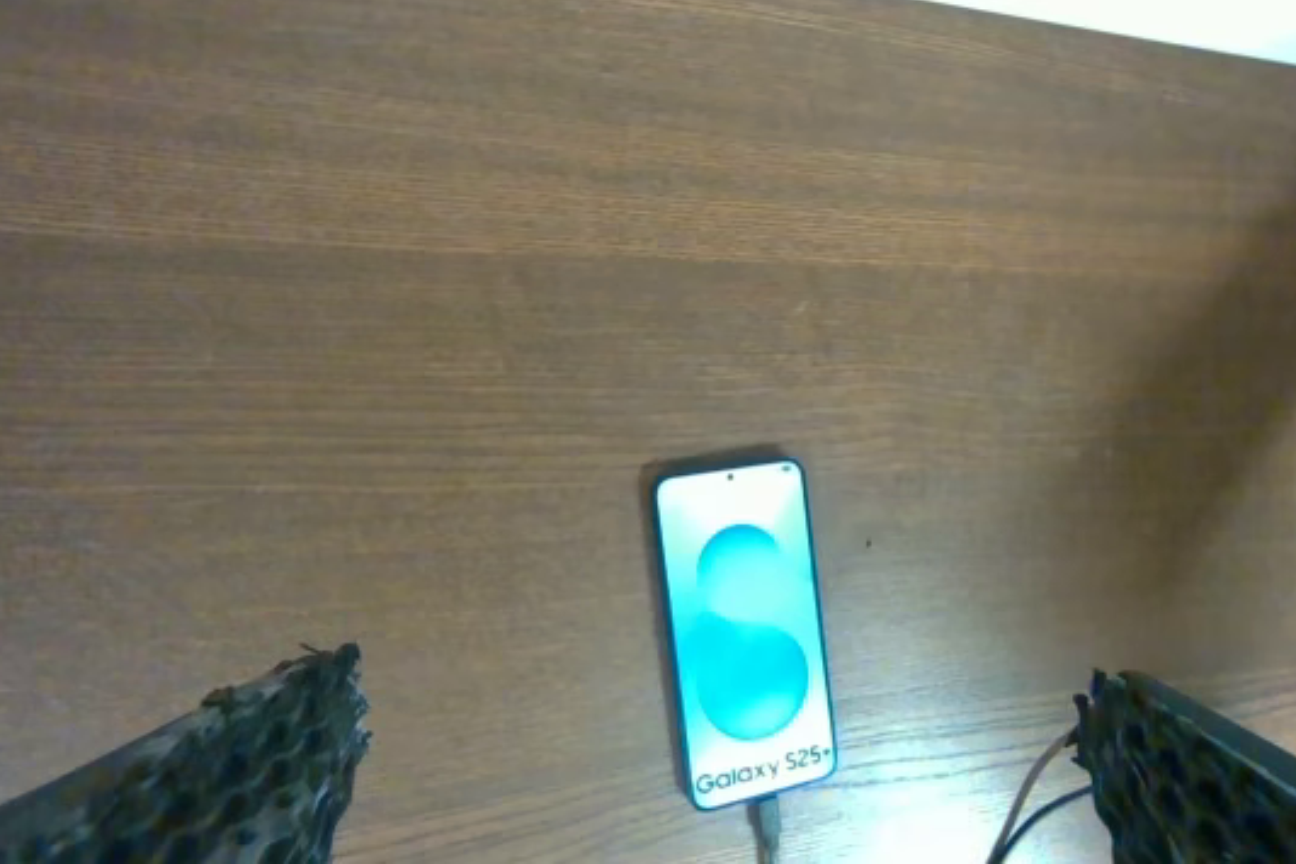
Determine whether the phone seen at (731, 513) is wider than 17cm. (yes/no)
no
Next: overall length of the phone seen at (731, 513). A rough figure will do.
16cm
